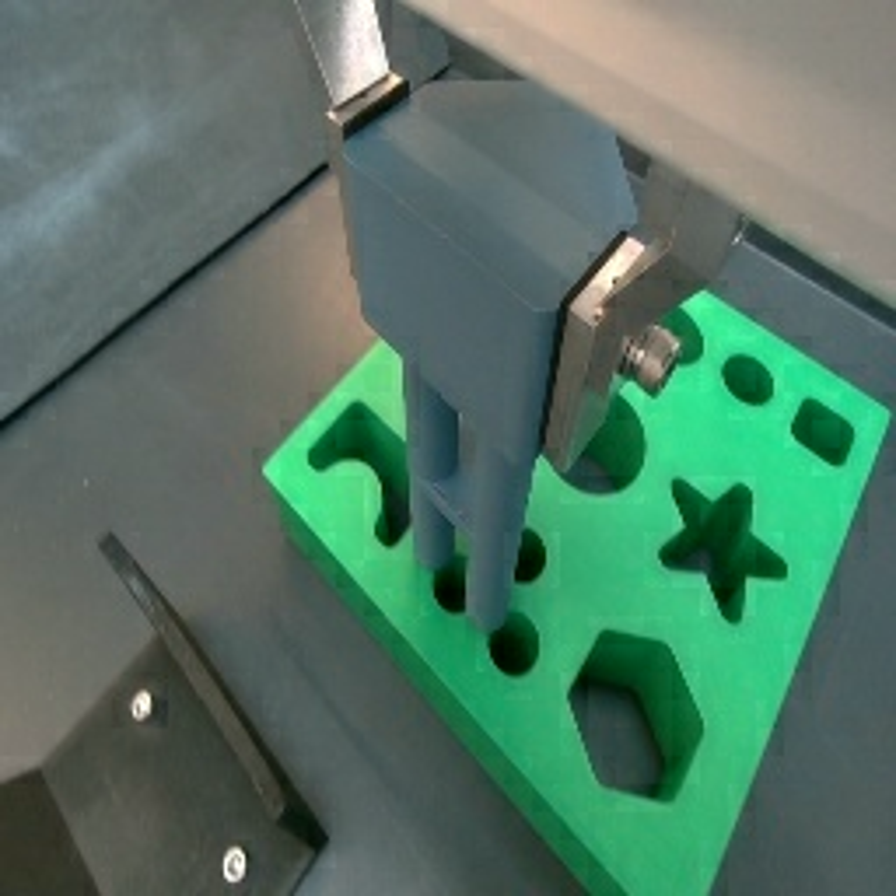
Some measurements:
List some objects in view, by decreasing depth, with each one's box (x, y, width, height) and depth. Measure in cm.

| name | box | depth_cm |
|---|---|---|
| green shape sorter board | [266, 294, 623, 598] | 28.8 |
| black metal bracket | [0, 536, 326, 360] | 24.8 |

